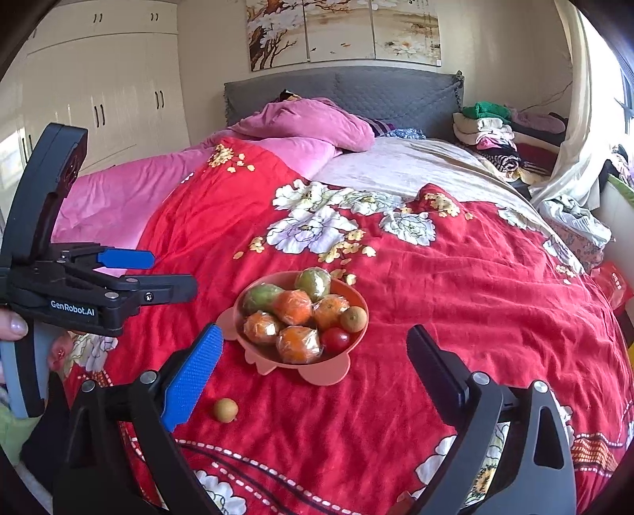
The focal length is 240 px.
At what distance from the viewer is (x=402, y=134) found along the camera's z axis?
1530 mm

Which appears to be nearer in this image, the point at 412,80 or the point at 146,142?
the point at 412,80

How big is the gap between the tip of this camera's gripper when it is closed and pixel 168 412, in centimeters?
8.8

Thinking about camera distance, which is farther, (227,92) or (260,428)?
(227,92)

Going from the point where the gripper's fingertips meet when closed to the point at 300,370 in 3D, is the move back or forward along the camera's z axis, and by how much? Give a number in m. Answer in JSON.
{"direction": "forward", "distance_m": 0.075}

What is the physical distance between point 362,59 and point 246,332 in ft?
7.52

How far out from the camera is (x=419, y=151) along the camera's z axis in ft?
3.54

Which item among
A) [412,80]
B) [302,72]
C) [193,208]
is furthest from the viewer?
[302,72]

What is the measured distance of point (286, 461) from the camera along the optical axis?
5.77 inches

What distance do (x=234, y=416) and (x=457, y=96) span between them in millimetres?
2248

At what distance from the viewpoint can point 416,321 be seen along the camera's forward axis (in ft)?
0.81

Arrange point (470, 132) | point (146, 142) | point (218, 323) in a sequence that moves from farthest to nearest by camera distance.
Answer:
1. point (146, 142)
2. point (470, 132)
3. point (218, 323)

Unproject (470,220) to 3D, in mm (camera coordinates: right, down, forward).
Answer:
(309, -81, 404)

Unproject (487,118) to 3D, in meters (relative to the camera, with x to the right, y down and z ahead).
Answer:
(1.158, -0.952, 1.094)

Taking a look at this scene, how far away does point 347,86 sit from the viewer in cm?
160.6

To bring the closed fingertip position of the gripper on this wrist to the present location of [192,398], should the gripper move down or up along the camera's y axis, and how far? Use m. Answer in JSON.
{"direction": "down", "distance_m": 0.018}

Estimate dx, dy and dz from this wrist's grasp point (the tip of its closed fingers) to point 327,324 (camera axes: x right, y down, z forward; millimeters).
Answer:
(12, 27, 112)

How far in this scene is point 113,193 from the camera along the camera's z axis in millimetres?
374

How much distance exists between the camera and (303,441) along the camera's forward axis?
160mm

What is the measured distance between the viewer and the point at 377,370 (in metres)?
0.20

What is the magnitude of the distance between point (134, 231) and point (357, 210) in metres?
0.43

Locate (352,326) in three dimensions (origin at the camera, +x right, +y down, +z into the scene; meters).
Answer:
(0.037, 0.063, 0.225)

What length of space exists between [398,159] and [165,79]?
2.61 meters

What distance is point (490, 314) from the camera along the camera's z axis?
8.68 inches

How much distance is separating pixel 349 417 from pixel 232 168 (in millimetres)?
485

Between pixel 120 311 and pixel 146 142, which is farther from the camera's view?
pixel 146 142

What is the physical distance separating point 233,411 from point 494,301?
0.31 m
